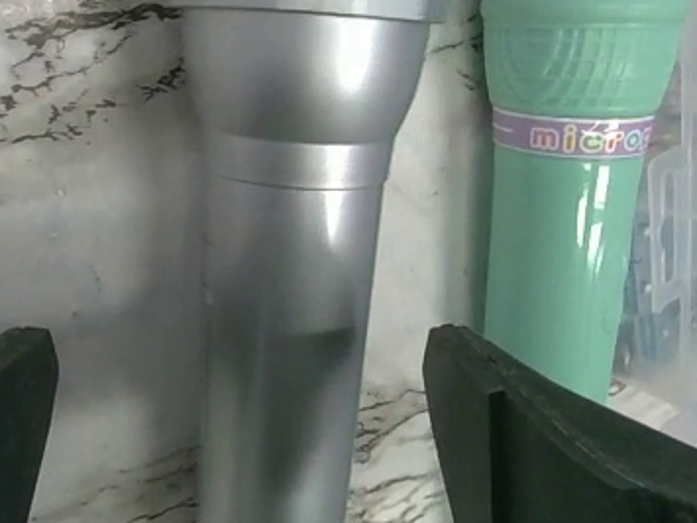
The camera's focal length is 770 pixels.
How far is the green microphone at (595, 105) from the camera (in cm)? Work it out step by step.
Physical size ≈ 3.6 cm
Edges: (490, 89), (653, 115)
Size in the image = sqrt((653 - 490)^2 + (115 - 89)^2) = 165 px
Depth = focal length * physical size / size in the image = 770 * 3.6 / 165 = 16.8 cm
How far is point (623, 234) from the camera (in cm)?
18.7
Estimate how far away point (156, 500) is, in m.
0.177
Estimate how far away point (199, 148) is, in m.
0.163
